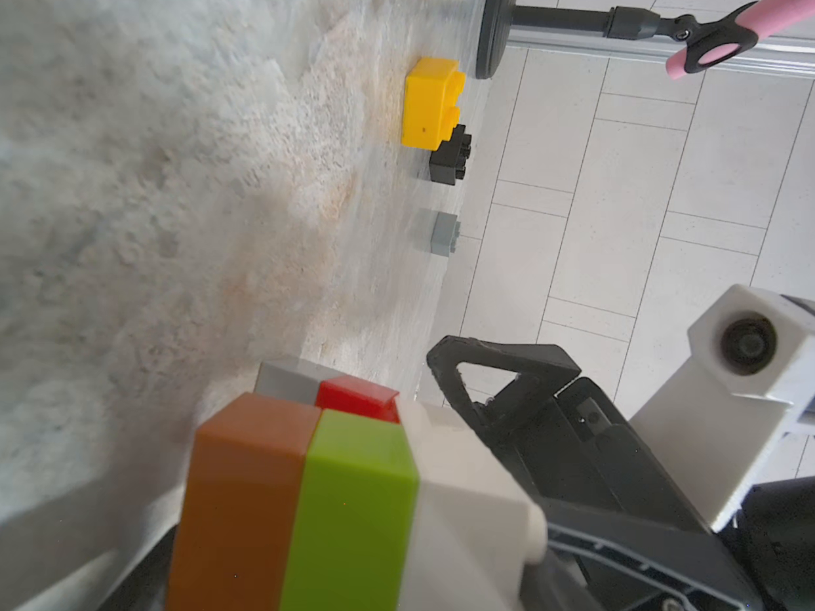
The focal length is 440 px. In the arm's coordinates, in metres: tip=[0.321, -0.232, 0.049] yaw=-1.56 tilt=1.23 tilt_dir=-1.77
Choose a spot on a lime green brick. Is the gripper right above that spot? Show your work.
Lime green brick: at (358, 486)
Where the gripper would land: (204, 478)
Gap right in the picture ≈ -0.008 m (measured in the arm's xy plane; from this camera angle, the point appears right of the landing spot)
Gap up in the picture ≈ 0.035 m
Picture right, in the arm's axes = (cos(yaw), sin(yaw)) = (cos(-1.56), sin(-1.56)) = (0.011, -1.000)
Picture up, in the arm's axes = (-sin(yaw), cos(yaw)) = (1.000, 0.011)
Move = gap right × picture right + gap up × picture up = -0.008 × (0.011, -1.000) + 0.035 × (1.000, 0.011) = (0.035, 0.008) m
New position = tip + move = (0.321, -0.232) + (0.035, 0.008) = (0.356, -0.224) m
Distance to move = √(0.035² + 0.008²) = 0.036 m
Lined up (within 0.02 m)? 0.036 ≥ 0.02, so no
